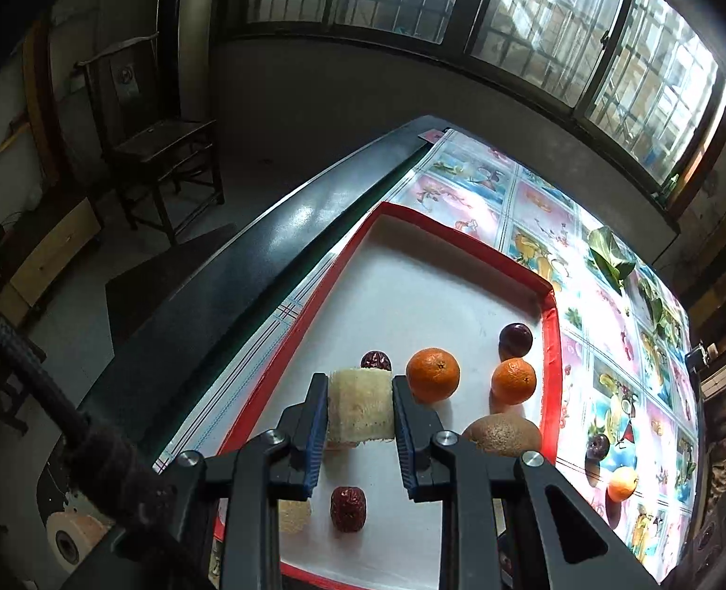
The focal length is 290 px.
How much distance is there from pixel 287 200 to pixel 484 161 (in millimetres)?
360

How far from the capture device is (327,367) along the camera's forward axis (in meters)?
0.188

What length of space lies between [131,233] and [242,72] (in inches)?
40.85

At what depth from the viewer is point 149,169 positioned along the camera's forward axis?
2.560 feet

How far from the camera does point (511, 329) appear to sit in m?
0.215

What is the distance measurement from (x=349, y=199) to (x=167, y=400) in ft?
0.827

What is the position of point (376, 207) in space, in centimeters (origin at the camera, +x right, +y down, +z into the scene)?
(1.2, -7.9, 25.5)

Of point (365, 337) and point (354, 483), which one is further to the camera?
point (365, 337)

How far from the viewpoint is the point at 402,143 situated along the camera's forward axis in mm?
418

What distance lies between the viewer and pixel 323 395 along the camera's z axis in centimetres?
10.2

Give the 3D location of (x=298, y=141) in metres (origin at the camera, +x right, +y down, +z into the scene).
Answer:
(-0.348, -0.844, 1.402)

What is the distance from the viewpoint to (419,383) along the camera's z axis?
0.170 metres

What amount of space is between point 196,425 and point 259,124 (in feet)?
5.556

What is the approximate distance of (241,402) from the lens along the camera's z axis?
0.165 meters

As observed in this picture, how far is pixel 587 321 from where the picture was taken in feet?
0.909

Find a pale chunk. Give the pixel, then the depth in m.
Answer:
(359,409), 0.101 m

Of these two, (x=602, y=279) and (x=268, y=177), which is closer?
(x=602, y=279)

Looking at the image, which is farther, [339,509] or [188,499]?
[339,509]
